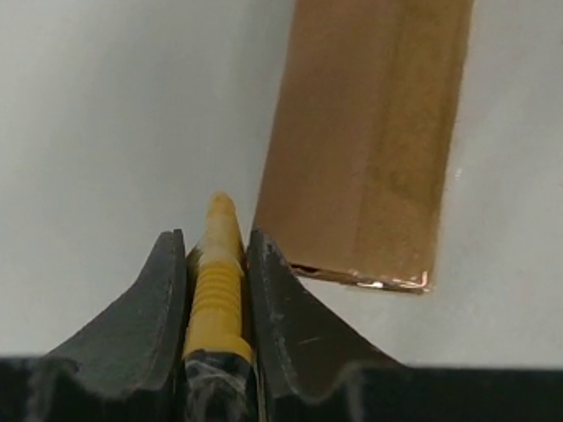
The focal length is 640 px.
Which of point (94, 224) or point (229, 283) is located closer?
point (229, 283)

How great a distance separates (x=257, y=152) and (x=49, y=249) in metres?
0.10

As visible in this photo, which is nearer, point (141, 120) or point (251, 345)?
point (251, 345)

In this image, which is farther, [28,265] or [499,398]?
[28,265]

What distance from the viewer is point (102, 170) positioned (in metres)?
0.28

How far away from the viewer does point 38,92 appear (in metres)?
0.29

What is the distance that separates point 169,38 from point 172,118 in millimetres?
37

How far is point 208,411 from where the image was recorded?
8.4 centimetres

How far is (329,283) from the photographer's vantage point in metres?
0.27

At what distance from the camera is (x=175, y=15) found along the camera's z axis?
11.31 inches

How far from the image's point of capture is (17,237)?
0.28 meters

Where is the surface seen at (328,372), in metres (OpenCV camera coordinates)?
(0.005, 0.019, 0.077)

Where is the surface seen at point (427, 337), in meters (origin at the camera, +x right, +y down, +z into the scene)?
(0.059, 0.051, 0.272)

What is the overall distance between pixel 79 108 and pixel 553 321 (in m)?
0.22

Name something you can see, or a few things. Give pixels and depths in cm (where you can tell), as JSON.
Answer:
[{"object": "box", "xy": [391, 26]}, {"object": "yellow utility knife", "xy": [218, 278], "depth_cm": 11.5}]

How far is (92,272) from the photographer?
280 millimetres

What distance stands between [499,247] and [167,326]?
0.683 feet

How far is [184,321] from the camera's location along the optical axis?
0.10m
